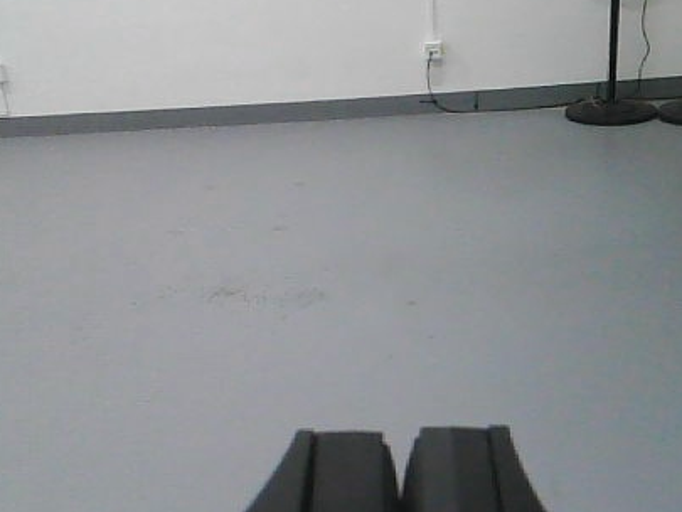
larger camera distance point (105,325) or point (512,373): Point (105,325)
larger camera distance point (278,425) or point (415,315): Point (415,315)
point (278,425) to point (612,352) straight line: 0.76m
